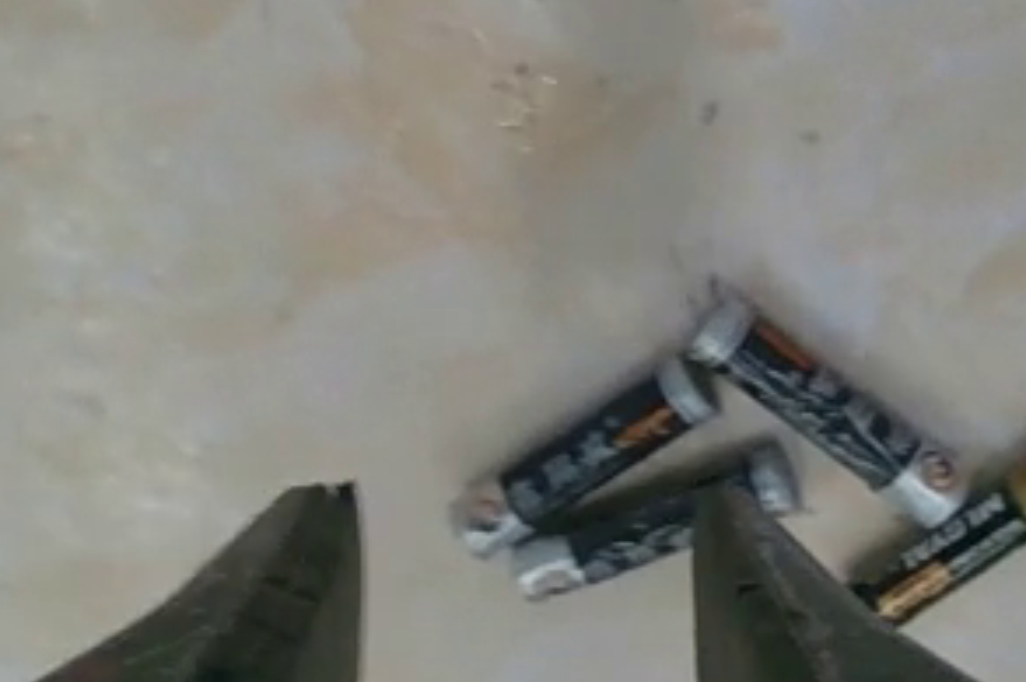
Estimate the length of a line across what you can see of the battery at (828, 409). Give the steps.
Real size: about 4.4 cm
Edge pixels: (704, 318), (958, 504)
Size in the image = sqrt((958 - 704)^2 + (504 - 318)^2) = 315 px
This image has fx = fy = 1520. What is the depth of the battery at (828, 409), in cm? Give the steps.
Distance from the camera = focal length * real size / size in the image = 1520 * 4.4 / 315 = 21.2 cm
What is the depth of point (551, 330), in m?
0.214
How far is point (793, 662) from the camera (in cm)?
9.7
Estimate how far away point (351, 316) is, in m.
0.219
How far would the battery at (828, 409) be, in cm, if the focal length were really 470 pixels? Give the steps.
Distance from the camera = focal length * real size / size in the image = 470 * 4.4 / 315 = 6.6 cm
